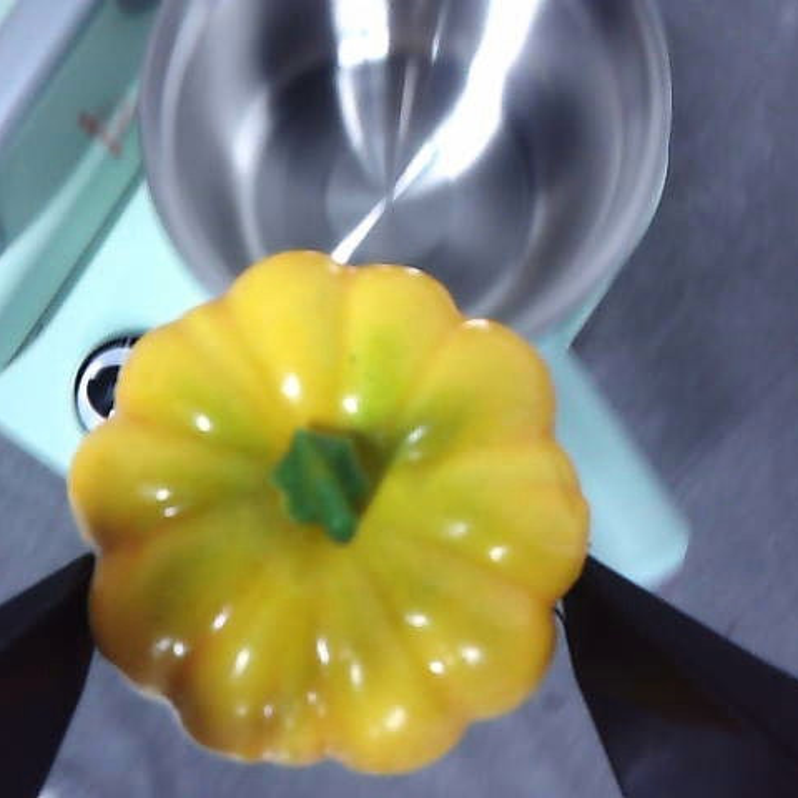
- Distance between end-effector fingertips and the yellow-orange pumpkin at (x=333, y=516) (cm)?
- roughly 3.8 centimetres
